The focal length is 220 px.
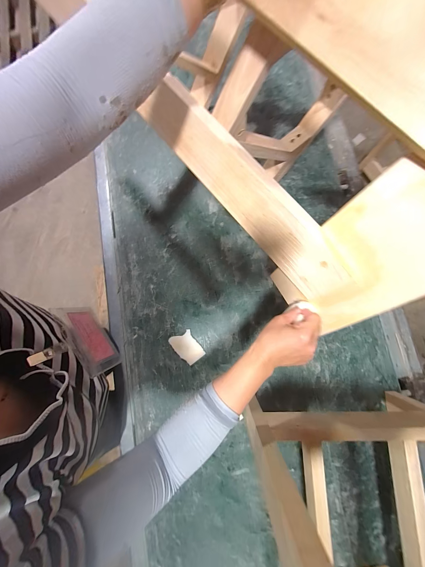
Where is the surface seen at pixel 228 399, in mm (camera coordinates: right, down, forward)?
(23, 167, 314)

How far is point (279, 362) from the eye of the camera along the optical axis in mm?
327

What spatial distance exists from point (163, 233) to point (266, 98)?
669 millimetres

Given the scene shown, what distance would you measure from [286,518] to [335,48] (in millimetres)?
507

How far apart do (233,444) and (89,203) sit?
1.700 metres

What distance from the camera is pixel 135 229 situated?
0.764 metres

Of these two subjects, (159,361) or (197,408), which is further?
(159,361)

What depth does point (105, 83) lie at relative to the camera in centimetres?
21.6

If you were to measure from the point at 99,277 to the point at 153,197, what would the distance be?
0.808 m

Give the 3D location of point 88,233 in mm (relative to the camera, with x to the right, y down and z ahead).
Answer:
(-906, -367, 1590)

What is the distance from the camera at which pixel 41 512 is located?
0.560 feet

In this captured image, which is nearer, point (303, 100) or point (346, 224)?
point (346, 224)

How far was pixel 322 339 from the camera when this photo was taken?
27.35 inches

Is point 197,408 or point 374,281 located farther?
point 197,408

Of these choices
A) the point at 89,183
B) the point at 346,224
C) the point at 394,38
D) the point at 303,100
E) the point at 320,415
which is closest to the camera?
the point at 394,38

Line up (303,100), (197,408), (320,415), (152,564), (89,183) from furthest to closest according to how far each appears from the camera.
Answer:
(89,183) → (303,100) → (152,564) → (320,415) → (197,408)

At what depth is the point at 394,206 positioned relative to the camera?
24.6 centimetres

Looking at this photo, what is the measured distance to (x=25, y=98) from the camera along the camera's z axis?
7.42 inches

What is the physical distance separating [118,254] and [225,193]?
514 millimetres

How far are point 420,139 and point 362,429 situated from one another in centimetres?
52.2

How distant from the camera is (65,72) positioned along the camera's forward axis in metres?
0.202

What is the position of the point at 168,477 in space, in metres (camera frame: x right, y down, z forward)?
(-0.057, 0.251, 0.283)

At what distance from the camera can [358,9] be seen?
20.7 cm
